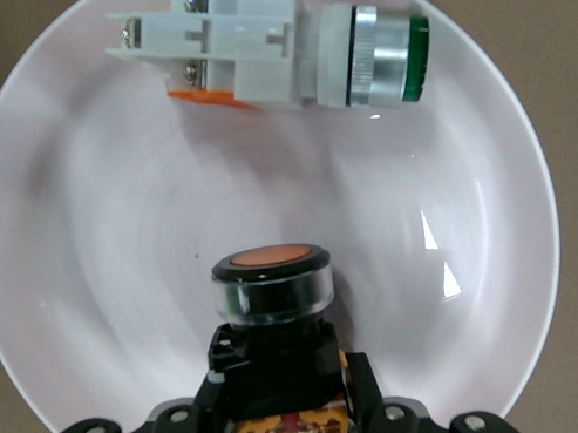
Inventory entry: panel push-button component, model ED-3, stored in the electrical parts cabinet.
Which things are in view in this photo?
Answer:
In view are a white plate, a white push-button switch with a green end, a black button-like part with an orange top, and black gripper parts on a brownish surface.
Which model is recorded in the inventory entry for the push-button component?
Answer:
ED-3
I'd like to know the distance between the spot at (354,419) and the orange switch at (272,313).
Answer:
approx. 39 millimetres
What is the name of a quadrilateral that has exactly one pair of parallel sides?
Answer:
Such a quadrilateral is called a trapezoid, or a trapezium in British usage.
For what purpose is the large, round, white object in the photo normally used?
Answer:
Serving or holding food
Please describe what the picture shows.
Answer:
The picture shows a white plate on a brownish surface, with a green-ended push-button component near the top and an orange-topped, button-like part at the black gripper below.
